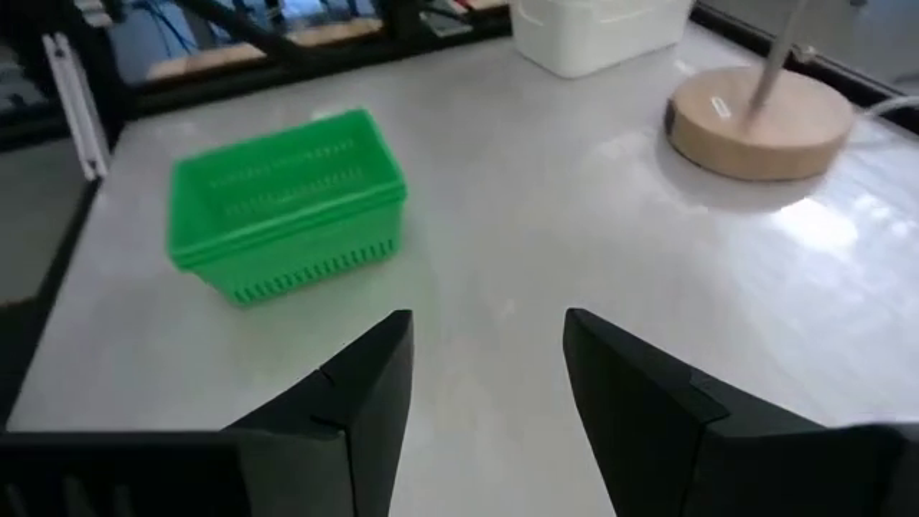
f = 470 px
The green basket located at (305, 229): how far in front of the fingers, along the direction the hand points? approximately 18.6 cm
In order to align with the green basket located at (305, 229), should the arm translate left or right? left
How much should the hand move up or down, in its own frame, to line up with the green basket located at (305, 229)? 3.0 cm down
